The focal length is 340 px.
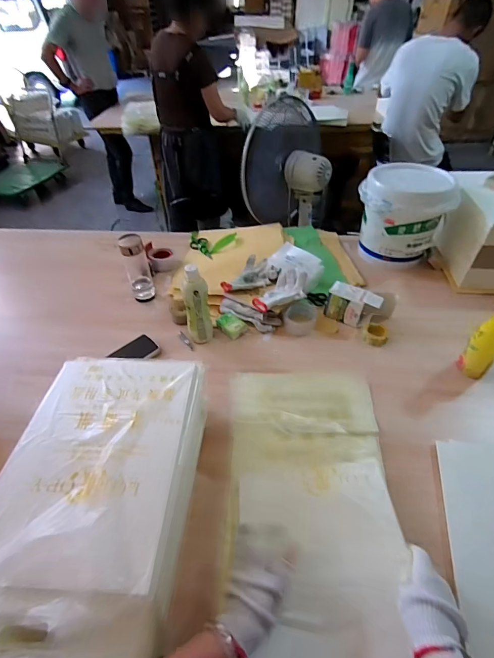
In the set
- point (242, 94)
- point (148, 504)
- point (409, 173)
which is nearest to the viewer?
point (148, 504)

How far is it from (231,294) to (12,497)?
669 millimetres

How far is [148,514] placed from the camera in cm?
46.9

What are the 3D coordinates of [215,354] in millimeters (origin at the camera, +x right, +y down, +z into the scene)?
(-83, 67, 892)

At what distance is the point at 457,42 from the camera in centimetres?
167.5

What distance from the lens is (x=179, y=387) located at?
626 millimetres

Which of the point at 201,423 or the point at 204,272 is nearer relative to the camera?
the point at 201,423

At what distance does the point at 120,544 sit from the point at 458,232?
45.51 inches

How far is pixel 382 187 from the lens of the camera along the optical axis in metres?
0.990

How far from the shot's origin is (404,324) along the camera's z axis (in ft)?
3.126

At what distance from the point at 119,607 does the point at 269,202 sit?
4.246ft

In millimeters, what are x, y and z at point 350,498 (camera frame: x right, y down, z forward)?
(173, 283, 559)

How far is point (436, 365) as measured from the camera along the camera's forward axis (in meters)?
0.844

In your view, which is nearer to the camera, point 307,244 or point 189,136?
point 307,244

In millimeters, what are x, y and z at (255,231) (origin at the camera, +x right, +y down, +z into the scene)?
(28, -340, 1216)

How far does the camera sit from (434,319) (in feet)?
3.164

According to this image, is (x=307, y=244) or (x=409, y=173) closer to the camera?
(x=409, y=173)

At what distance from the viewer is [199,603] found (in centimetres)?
48.7

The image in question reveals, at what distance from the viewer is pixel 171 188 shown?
2204mm

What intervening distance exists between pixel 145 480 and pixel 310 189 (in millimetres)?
1083

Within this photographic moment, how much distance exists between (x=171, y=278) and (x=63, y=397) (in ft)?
1.855

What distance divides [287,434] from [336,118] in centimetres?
206.9

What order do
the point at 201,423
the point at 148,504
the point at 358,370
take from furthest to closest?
the point at 358,370 → the point at 201,423 → the point at 148,504
